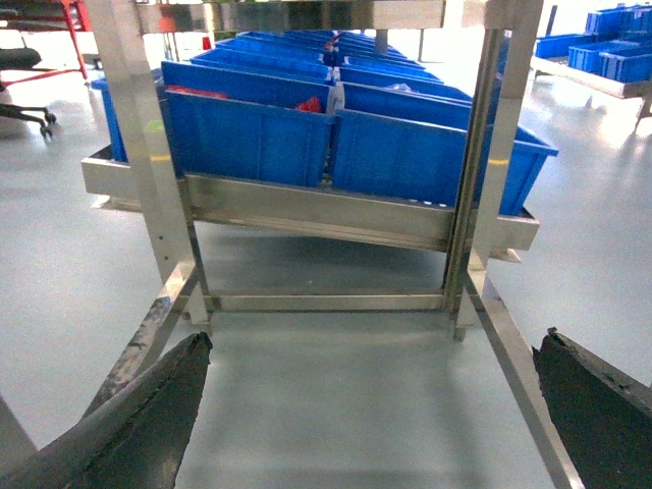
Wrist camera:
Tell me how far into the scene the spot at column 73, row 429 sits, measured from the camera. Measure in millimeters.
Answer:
71 millimeters
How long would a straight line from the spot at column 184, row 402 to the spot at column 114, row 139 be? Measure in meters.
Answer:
0.919 meters
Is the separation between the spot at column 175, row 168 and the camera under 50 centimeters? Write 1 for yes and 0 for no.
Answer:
0
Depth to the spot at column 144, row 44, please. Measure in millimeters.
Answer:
601 millimeters
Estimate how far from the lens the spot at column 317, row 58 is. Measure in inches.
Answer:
67.3 inches
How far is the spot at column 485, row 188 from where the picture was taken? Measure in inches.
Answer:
28.4 inches
